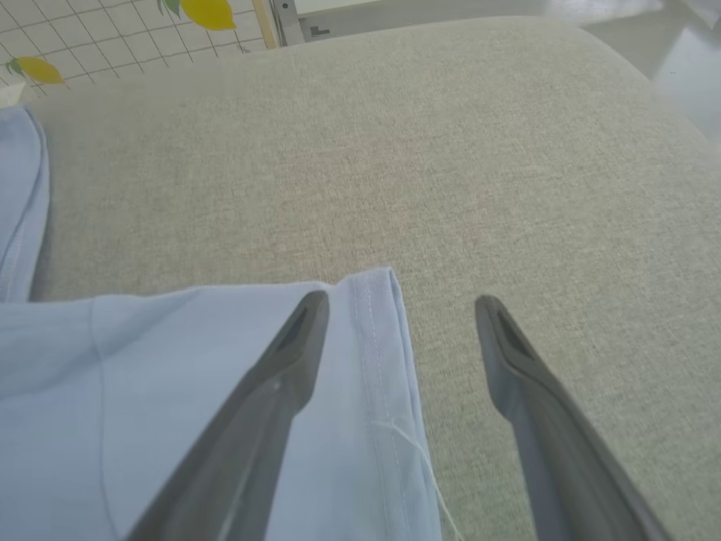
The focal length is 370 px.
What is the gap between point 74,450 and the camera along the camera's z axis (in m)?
0.160

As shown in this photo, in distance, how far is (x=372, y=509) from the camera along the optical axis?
0.446ft

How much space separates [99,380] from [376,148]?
7.21 inches

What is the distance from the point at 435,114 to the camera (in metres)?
0.237

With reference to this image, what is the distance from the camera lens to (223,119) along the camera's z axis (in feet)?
0.811

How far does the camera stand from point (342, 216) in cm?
19.6

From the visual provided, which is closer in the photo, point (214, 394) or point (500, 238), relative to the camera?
point (214, 394)

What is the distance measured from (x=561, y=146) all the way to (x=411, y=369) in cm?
17.0

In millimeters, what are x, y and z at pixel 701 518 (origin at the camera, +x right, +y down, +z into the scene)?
(129, 95, 126)

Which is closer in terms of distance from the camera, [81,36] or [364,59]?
[364,59]

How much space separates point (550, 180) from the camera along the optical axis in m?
0.206

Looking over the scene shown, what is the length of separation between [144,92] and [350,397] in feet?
0.880

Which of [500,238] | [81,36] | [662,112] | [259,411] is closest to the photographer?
[259,411]

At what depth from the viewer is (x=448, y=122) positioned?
232 millimetres

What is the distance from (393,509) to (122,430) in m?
0.118

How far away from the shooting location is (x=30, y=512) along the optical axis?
150 mm

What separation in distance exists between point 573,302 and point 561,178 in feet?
0.265

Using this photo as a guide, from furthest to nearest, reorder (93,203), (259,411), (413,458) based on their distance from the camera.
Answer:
1. (93,203)
2. (413,458)
3. (259,411)

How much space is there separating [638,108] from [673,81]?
0.879 meters

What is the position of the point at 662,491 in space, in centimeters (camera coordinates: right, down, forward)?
(11.6, 8.5, 13.1)

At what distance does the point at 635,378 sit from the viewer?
150 millimetres

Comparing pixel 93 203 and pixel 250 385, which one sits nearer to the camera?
pixel 250 385

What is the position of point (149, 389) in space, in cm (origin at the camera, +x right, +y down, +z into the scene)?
(-9.2, 5.2, 16.8)
